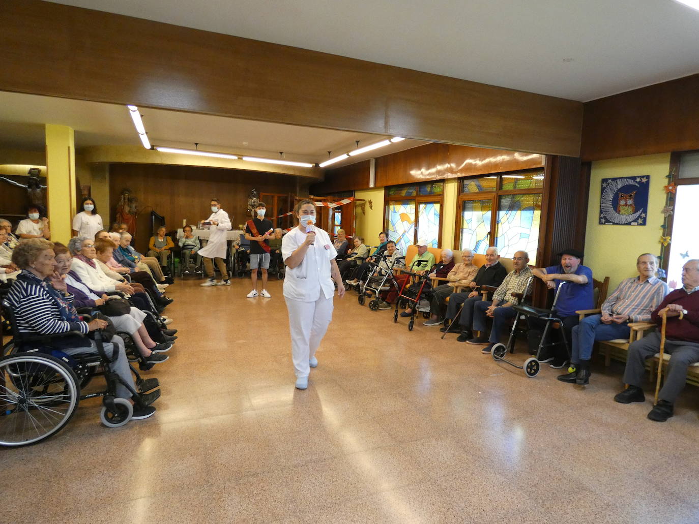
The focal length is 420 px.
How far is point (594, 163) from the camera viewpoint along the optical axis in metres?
5.01

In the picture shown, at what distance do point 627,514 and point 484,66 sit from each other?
3.60 m

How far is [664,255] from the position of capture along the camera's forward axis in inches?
170

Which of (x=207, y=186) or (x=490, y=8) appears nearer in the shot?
(x=490, y=8)

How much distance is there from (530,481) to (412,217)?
6920 millimetres

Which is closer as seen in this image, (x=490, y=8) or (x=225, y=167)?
(x=490, y=8)

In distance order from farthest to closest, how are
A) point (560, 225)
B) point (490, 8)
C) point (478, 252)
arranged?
1. point (478, 252)
2. point (560, 225)
3. point (490, 8)

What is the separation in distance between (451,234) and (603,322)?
3.89 metres

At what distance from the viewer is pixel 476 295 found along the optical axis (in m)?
5.18

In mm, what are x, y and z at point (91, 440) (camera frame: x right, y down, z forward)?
(-1616, 1120, 2650)

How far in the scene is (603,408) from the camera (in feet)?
11.0

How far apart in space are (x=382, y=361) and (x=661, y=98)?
379cm

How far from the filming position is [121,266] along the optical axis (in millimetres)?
5145

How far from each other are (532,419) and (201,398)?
2.52m

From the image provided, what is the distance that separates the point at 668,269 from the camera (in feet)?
14.2

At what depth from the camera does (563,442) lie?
111 inches

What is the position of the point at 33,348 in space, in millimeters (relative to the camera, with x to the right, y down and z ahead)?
(-1948, 533, 2604)

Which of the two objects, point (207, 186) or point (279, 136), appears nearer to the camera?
point (279, 136)

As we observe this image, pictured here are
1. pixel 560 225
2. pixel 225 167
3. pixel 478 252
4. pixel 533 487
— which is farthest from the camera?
pixel 225 167

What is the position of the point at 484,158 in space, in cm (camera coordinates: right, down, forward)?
(209, -160, 653)

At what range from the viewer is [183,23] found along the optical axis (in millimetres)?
3229

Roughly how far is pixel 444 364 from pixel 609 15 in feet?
10.4

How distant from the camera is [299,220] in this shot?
3.48 metres
